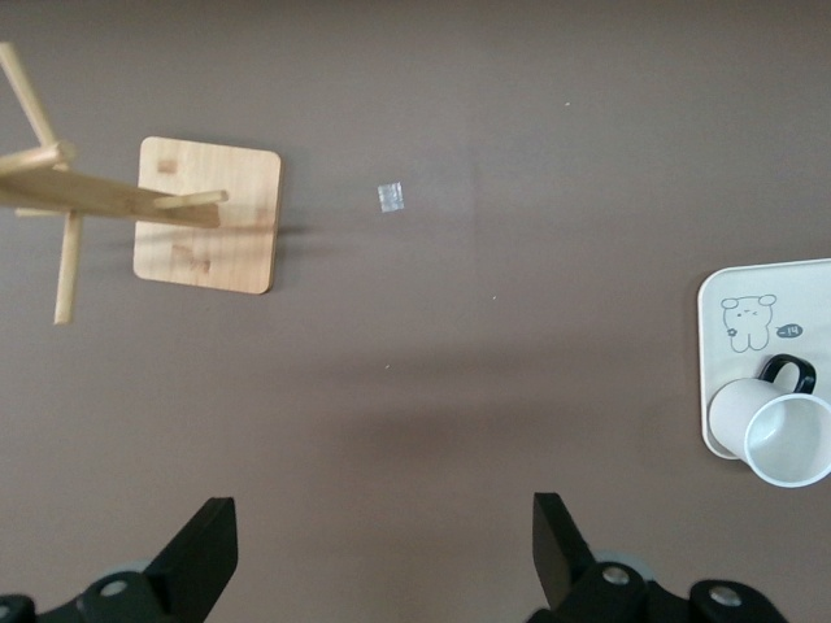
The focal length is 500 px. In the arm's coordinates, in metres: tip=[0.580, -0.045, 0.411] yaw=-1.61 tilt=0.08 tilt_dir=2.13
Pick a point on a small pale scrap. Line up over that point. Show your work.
Small pale scrap: pixel (391, 197)
Spot straight below the gripper: (433, 324)
Offset right in the picture: about -0.045 m
Offset up in the picture: about 0.142 m
Picture right, in the arm's axes = (cos(yaw), sin(yaw)) = (cos(-1.61), sin(-1.61)) = (-0.039, -0.999)
Picture up, in the arm's axes = (-sin(yaw), cos(yaw)) = (0.999, -0.039)
Move = offset right * picture right + offset up * picture up = -0.045 * (-0.039, -0.999) + 0.142 * (0.999, -0.039) = (0.144, 0.039) m
Goal = tip + move = (0.580, -0.045) + (0.144, 0.039) = (0.724, -0.006) m
Distance to move = sqrt(0.144^2 + 0.039^2) = 0.149 m
Lined up to begin with (within 0.02 m)? 0.149 >= 0.02, so no
